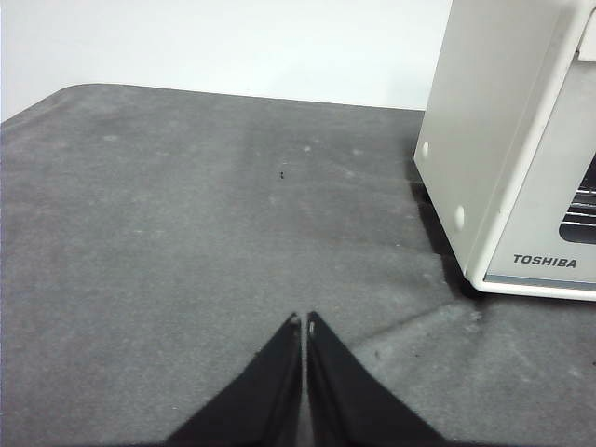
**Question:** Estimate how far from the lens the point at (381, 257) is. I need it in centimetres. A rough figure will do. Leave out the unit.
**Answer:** 35

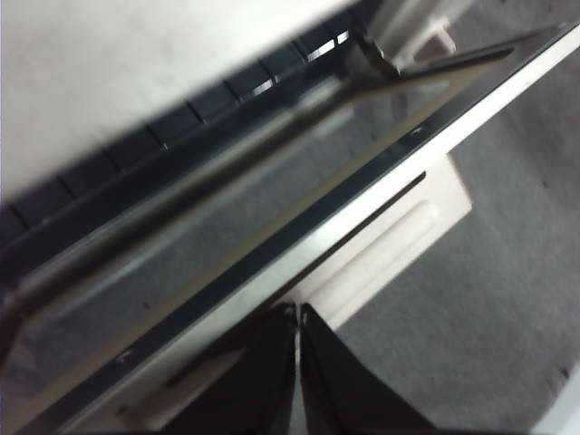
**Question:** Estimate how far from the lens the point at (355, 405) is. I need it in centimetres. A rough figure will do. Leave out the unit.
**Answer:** 7

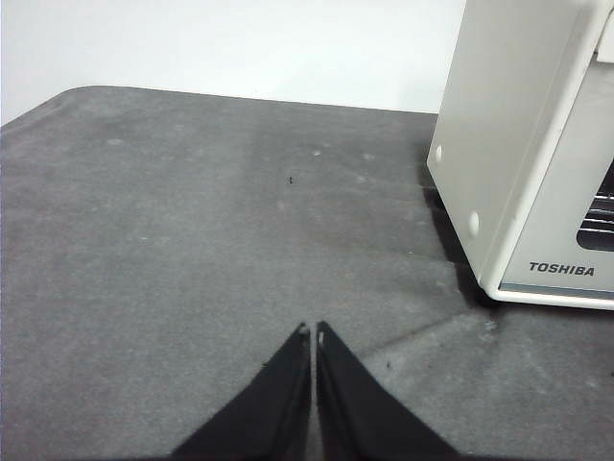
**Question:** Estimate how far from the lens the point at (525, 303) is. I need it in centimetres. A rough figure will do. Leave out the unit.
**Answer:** 32

